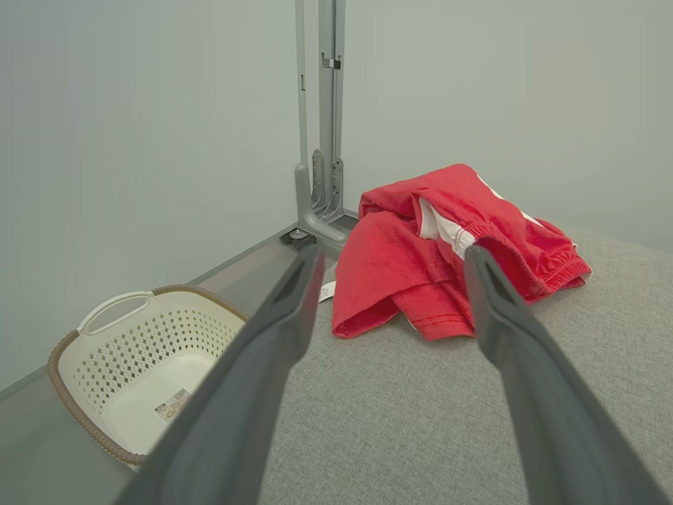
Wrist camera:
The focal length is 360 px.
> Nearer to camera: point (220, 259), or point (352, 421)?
Point (352, 421).
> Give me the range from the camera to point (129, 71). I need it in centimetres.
Approximately 55.8 cm.
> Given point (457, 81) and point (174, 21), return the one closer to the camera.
Point (174, 21).
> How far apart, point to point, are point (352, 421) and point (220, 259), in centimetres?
Approximately 66.4 cm.
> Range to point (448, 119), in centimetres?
Approximately 78.7 cm.
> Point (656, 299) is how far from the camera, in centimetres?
Approximately 31.5 cm.
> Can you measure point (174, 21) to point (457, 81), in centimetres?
Approximately 54.9 cm.
